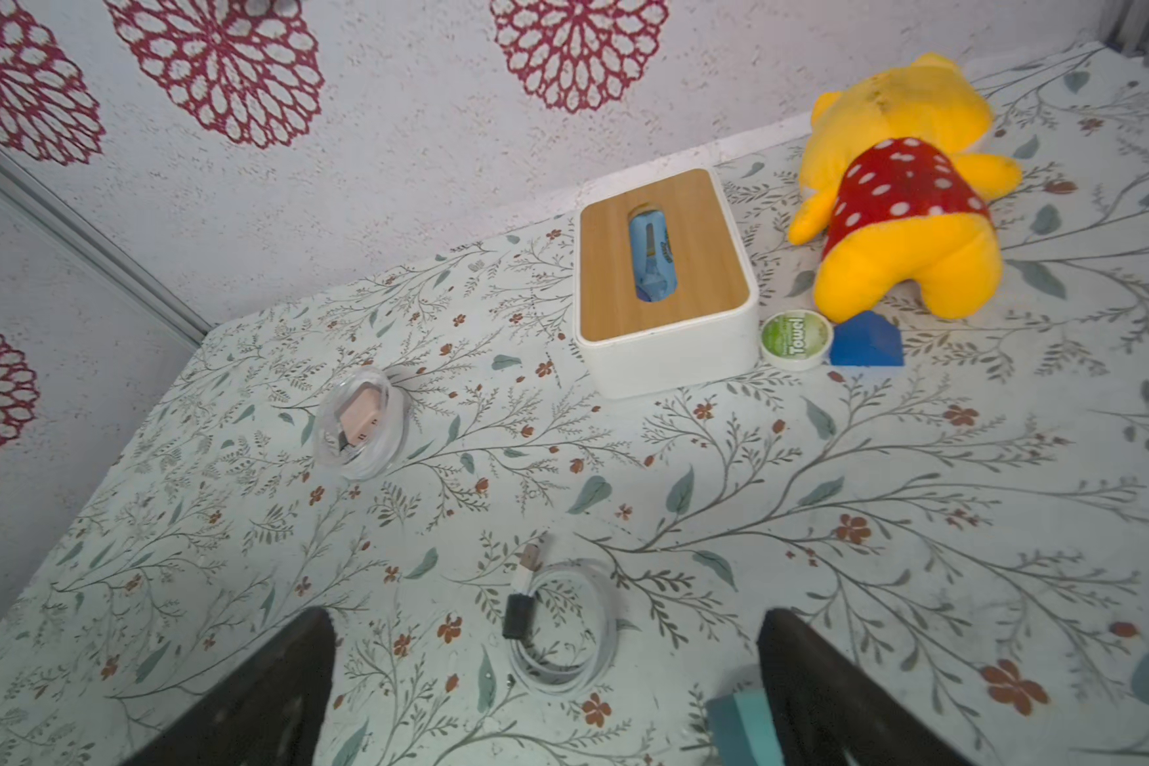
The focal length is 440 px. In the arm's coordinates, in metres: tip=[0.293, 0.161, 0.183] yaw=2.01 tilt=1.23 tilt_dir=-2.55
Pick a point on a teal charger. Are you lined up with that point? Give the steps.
Teal charger: pixel (742, 736)
Spot straight below the gripper: (688, 736)
Offset right in the picture ~ 0.026 m
Offset up in the picture ~ -0.003 m
Picture right, in the arm's axes = (cos(yaw), sin(yaw)) = (cos(2.01), sin(2.01)) = (-0.425, 0.905)
Picture up, in the arm's axes = (-sin(yaw), cos(yaw)) = (-0.905, -0.425)
Move = offset right * picture right + offset up * picture up = 0.026 * (-0.425, 0.905) + (-0.003) * (-0.905, -0.425) = (-0.008, 0.025) m
New position = tip + move = (0.293, 0.161) + (-0.008, 0.025) = (0.285, 0.186) m
Length of the move = sqrt((-0.008)**2 + 0.025**2) = 0.026 m
Lined up (within 0.02 m)? 0.026 >= 0.02, so no
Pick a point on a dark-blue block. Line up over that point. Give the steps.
Dark-blue block: pixel (864, 342)
Spot straight below the gripper: (688, 736)
Offset right in the picture ~ 0.153 m
Offset up in the picture ~ 0.188 m
Picture right, in the arm's axes = (cos(yaw), sin(yaw)) = (cos(2.01), sin(2.01)) = (-0.425, 0.905)
Picture up, in the arm's axes = (-sin(yaw), cos(yaw)) = (-0.905, -0.425)
Move = offset right * picture right + offset up * picture up = 0.153 * (-0.425, 0.905) + 0.188 * (-0.905, -0.425) = (-0.235, 0.059) m
New position = tip + move = (0.293, 0.161) + (-0.235, 0.059) = (0.058, 0.220) m
Length of the move = sqrt((-0.235)**2 + 0.059**2) = 0.242 m
Lined up before moving (within 0.02 m)? 0.242 >= 0.02, so no
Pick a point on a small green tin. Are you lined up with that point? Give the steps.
Small green tin: pixel (796, 340)
Spot straight below the gripper: (688, 736)
Offset right in the picture ~ 0.118 m
Offset up in the picture ~ 0.203 m
Picture right, in the arm's axes = (cos(yaw), sin(yaw)) = (cos(2.01), sin(2.01)) = (-0.425, 0.905)
Picture up, in the arm's axes = (-sin(yaw), cos(yaw)) = (-0.905, -0.425)
Move = offset right * picture right + offset up * picture up = 0.118 * (-0.425, 0.905) + 0.203 * (-0.905, -0.425) = (-0.234, 0.021) m
New position = tip + move = (0.293, 0.161) + (-0.234, 0.021) = (0.059, 0.182) m
Length of the move = sqrt((-0.234)**2 + 0.021**2) = 0.235 m
Lined up (within 0.02 m)? 0.235 >= 0.02, so no
